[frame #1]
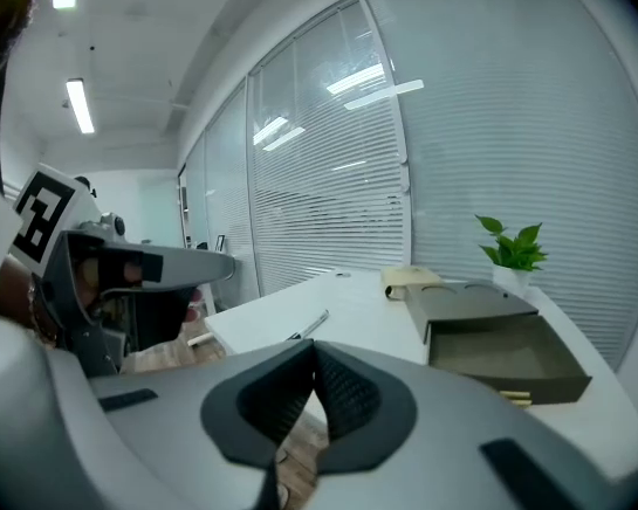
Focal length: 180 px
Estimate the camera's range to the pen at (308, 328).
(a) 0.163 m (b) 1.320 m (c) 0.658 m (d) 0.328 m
(d) 0.328 m
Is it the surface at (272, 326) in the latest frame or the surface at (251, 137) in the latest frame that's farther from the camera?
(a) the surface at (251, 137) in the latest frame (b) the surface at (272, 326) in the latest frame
(a) the surface at (251, 137) in the latest frame
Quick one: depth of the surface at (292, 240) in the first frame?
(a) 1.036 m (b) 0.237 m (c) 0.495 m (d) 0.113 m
(a) 1.036 m
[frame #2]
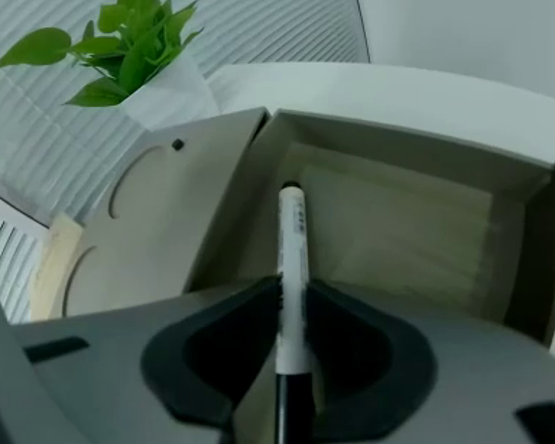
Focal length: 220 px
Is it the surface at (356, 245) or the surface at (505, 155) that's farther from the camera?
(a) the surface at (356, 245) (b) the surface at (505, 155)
(a) the surface at (356, 245)
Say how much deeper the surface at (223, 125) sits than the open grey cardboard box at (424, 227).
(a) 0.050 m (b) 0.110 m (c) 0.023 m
(a) 0.050 m
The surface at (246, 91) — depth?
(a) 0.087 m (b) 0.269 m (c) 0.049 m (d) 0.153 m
(b) 0.269 m
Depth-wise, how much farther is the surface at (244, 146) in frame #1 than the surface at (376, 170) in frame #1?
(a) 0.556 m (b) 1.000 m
(a) 0.556 m
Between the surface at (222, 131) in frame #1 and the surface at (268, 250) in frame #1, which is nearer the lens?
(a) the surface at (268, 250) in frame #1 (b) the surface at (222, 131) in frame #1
(a) the surface at (268, 250) in frame #1
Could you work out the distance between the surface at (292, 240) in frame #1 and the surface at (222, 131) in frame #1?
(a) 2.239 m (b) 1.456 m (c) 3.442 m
(b) 1.456 m
